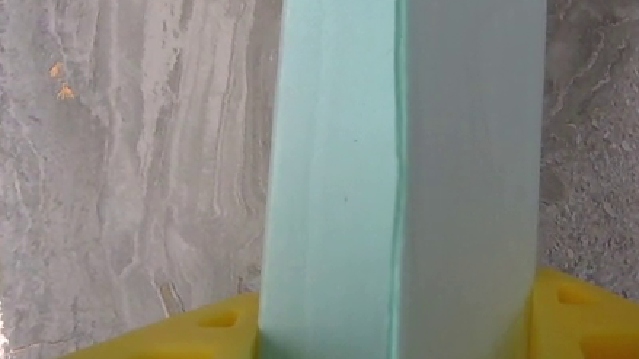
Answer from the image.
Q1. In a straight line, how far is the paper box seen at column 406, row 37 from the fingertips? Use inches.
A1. 1.9

